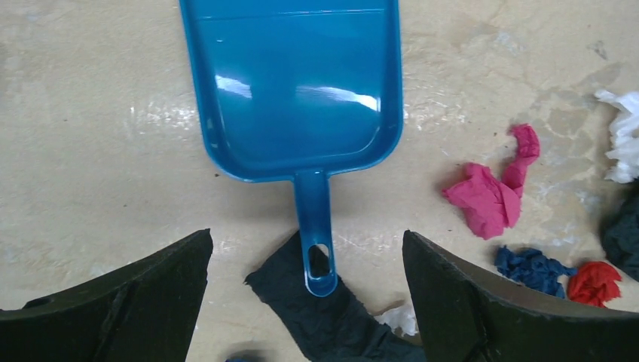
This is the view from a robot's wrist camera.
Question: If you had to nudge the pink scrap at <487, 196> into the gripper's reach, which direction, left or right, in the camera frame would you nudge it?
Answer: left

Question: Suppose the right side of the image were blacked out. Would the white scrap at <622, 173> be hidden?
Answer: yes

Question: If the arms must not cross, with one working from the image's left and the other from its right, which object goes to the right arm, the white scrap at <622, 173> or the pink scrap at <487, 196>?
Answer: the white scrap

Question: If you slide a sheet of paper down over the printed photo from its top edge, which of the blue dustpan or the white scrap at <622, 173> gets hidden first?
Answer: the blue dustpan

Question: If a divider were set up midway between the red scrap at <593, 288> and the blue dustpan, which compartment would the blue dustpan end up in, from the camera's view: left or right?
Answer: left

